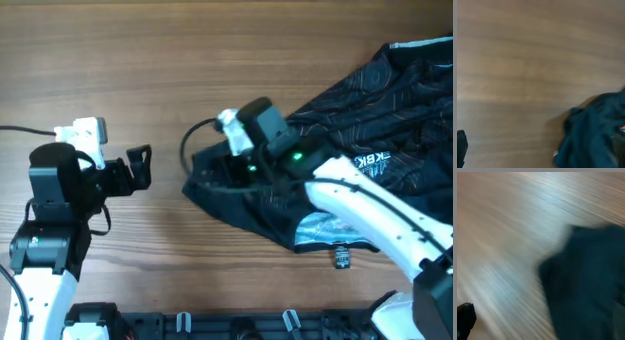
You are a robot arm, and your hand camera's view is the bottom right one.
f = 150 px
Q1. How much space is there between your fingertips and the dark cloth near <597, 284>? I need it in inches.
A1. That's about 4.8 in.

